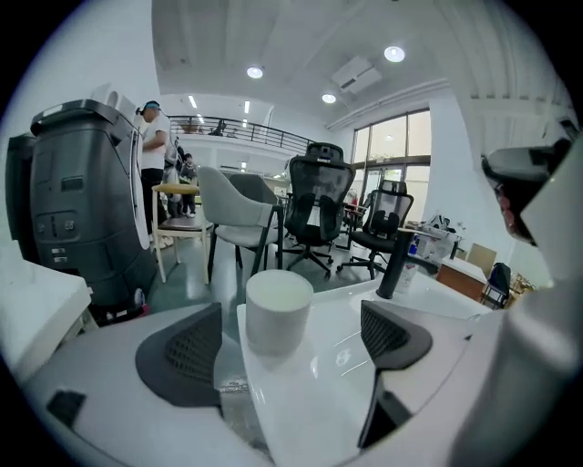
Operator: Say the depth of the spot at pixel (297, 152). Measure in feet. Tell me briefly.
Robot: Close to 16.9 feet.
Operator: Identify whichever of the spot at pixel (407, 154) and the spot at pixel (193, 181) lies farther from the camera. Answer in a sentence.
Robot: The spot at pixel (407, 154) is farther.
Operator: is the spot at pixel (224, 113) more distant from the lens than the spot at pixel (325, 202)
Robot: Yes
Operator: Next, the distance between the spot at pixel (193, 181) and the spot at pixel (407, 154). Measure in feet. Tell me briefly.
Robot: Somewhere around 18.8 feet.
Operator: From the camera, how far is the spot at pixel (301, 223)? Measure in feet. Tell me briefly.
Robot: Close to 3.7 feet.
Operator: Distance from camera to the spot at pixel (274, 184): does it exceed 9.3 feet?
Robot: Yes
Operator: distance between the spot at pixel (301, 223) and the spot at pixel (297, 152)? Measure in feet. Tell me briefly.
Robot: ~17.0 feet
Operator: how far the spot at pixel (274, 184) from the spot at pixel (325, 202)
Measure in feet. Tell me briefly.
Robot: Just about 16.9 feet.
